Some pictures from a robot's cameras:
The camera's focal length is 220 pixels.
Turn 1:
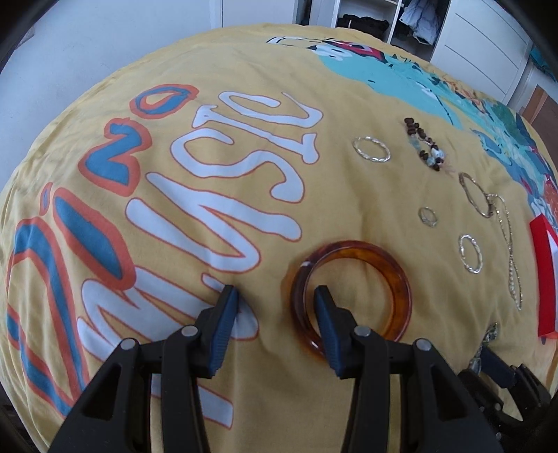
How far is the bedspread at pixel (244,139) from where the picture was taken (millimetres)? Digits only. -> 156
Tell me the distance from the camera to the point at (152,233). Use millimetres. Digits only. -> 111
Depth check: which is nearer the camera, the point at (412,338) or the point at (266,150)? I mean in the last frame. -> point at (412,338)
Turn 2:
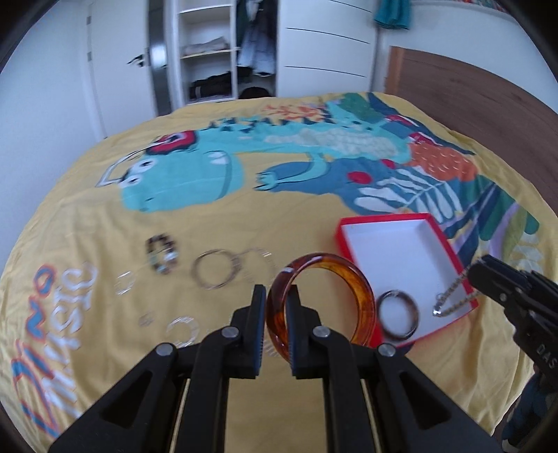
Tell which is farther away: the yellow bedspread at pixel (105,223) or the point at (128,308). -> yellow bedspread at pixel (105,223)
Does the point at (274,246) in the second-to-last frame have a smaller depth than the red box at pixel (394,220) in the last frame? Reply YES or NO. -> YES
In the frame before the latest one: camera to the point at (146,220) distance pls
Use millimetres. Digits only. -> 114
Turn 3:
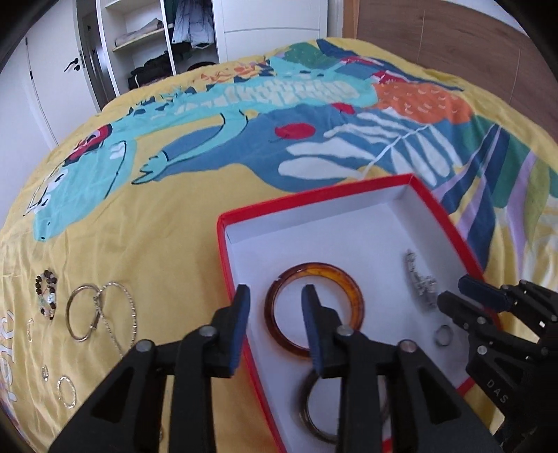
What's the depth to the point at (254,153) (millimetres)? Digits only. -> 260
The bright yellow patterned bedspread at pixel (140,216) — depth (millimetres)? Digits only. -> 216
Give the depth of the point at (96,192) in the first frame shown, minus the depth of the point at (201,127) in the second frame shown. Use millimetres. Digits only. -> -572
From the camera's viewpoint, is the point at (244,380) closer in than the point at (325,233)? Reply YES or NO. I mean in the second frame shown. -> YES
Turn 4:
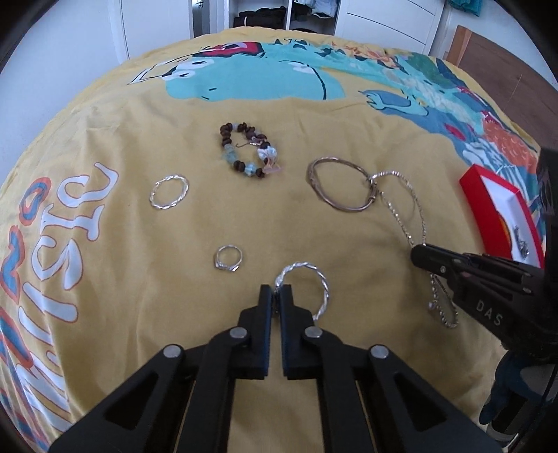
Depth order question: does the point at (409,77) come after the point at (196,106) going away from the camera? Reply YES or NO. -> YES
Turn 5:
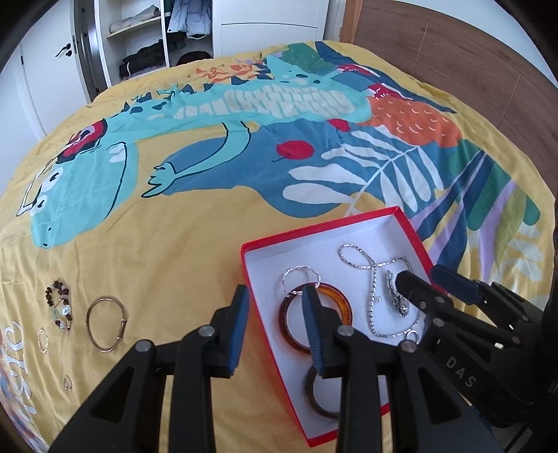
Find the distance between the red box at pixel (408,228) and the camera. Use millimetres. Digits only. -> 232
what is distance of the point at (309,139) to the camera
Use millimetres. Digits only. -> 355
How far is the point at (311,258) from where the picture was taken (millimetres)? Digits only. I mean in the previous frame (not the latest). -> 151
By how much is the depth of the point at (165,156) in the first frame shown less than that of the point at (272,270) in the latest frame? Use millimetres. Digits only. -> 83
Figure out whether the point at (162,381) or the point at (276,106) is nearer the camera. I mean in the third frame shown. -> point at (162,381)
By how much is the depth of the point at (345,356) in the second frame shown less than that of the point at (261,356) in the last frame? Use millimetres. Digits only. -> 120
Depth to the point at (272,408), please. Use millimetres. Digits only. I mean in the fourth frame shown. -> 97
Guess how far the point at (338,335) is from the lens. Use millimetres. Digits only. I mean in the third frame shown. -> 76
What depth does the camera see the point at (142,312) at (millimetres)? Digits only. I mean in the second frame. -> 249
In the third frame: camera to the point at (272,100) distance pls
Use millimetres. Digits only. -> 382
